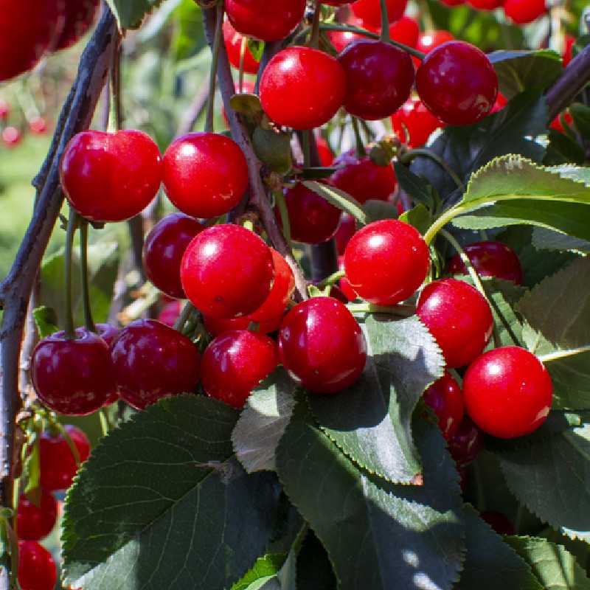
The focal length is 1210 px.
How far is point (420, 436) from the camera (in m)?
0.249
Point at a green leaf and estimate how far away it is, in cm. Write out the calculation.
Position in the image: (384, 399)
Edges: (363, 467), (409, 318)
Apparent span = sqrt((409 - 363)^2 + (467 - 318)^2) = 156 px
Real span: about 3.1 cm
Depth = focal length * real span / apparent span = 1210 * 3.1 / 156 = 24.0 cm
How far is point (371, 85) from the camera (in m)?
0.286
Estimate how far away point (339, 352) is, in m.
0.241
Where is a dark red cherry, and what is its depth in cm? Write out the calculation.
Position in the image: (110, 174)
Edges: (61, 182), (161, 165)
Apparent span = sqrt((161 - 61)^2 + (182 - 165)^2) = 101 px
Real span: about 2.2 cm
Depth = focal length * real span / apparent span = 1210 * 2.2 / 101 = 26.4 cm
